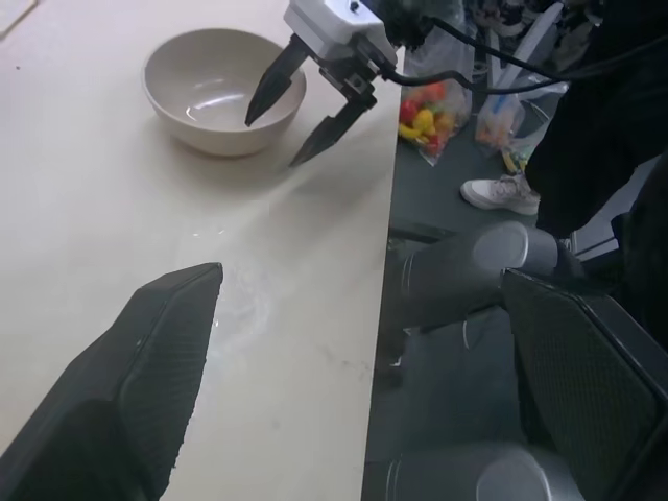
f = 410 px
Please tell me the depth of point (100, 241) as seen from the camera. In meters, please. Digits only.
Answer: 0.283
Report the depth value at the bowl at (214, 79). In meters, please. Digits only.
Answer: 0.355
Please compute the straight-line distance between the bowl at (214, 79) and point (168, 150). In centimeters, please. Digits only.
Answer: 7.9
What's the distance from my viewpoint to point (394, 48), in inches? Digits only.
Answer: 10.9
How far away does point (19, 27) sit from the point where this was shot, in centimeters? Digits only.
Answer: 36.2
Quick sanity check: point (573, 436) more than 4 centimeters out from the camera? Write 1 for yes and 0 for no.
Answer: 1
